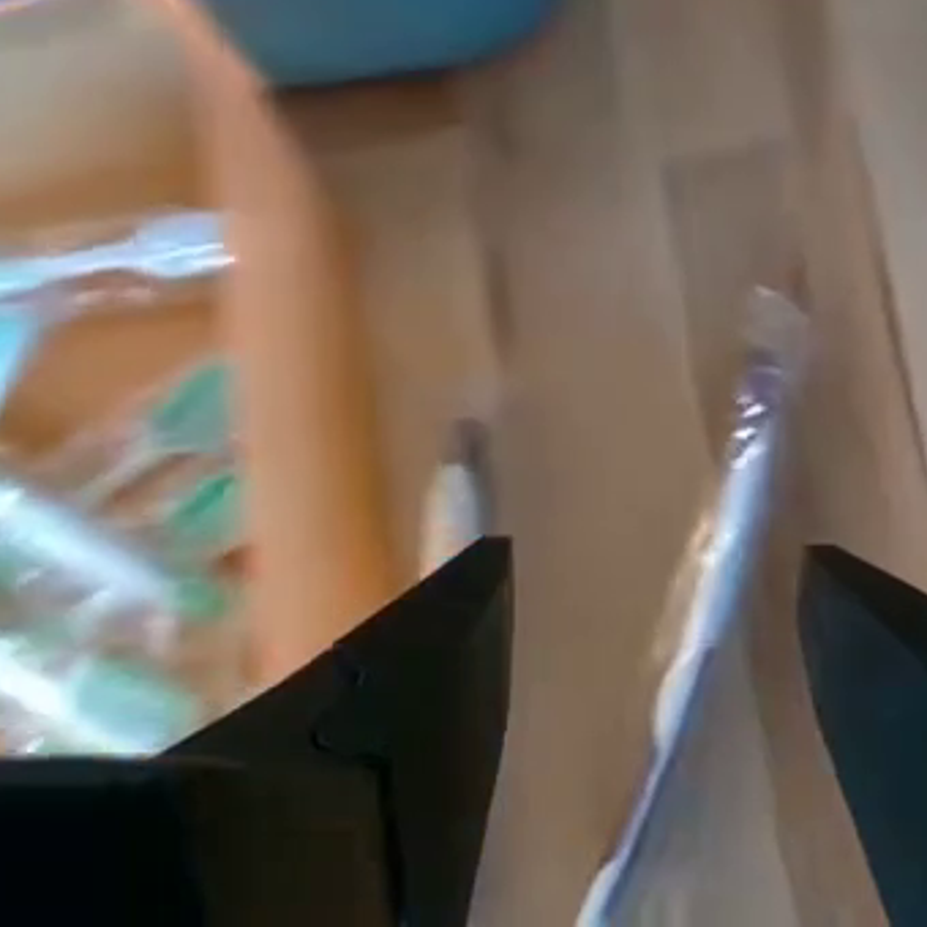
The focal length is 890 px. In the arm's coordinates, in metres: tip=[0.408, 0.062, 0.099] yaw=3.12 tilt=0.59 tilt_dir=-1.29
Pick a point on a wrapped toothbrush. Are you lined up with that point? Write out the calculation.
Wrapped toothbrush: pixel (723, 535)
Where the gripper would land: (702, 611)
Offset right in the image ≈ 0.005 m
Offset up in the image ≈ 0.016 m
Image right, in the arm's axes = (cos(yaw), sin(yaw)) = (cos(3.12), sin(3.12)) = (-1.000, 0.022)
Image up, in the arm's axes = (-sin(yaw), cos(yaw)) = (-0.022, -1.000)
Move = offset right × image right + offset up × image up = 0.005 × (-1.000, 0.022) + 0.016 × (-0.022, -1.000) = (-0.005, -0.016) m
Target = tip + move = (0.408, 0.062) + (-0.005, -0.016) = (0.403, 0.046) m
Length of the move = √((-0.005)² + (-0.016)²) = 0.017 m
Lined up (within 0.02 m)? 0.017 < 0.02, so yes
